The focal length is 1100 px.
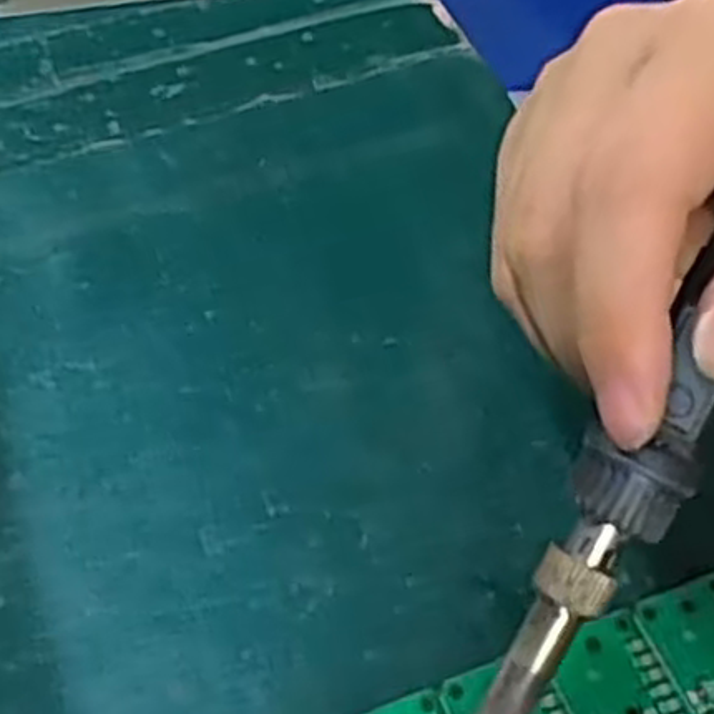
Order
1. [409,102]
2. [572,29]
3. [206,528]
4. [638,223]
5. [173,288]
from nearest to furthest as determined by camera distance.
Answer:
[638,223]
[206,528]
[173,288]
[409,102]
[572,29]

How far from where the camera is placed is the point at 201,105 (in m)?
0.310

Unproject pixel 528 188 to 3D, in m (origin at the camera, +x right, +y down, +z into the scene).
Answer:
(0.031, -0.031, 0.205)

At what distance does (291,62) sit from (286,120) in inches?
0.91

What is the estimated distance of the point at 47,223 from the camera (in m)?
0.283

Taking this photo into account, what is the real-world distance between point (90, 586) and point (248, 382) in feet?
0.202

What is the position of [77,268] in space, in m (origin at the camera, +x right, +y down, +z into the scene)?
(-0.072, -0.023, 0.278)

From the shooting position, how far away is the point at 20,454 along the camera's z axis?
0.251 meters

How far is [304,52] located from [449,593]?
16.6cm

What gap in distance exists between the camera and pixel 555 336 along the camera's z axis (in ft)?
0.677

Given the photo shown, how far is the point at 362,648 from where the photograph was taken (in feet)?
0.773

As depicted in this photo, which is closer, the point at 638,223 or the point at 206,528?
the point at 638,223

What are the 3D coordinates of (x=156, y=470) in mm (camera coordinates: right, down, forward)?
(-46, 26, 253)

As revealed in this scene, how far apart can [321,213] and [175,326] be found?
53 mm

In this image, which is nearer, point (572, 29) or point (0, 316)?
point (0, 316)

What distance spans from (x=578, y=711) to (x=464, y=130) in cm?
16.2

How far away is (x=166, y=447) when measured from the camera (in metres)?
0.256

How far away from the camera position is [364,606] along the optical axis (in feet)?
0.788

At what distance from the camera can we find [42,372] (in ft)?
0.860

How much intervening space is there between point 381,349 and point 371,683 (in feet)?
0.266

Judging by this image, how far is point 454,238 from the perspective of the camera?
29.7 centimetres

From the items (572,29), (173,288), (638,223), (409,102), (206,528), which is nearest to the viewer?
(638,223)

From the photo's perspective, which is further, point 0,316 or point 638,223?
point 0,316
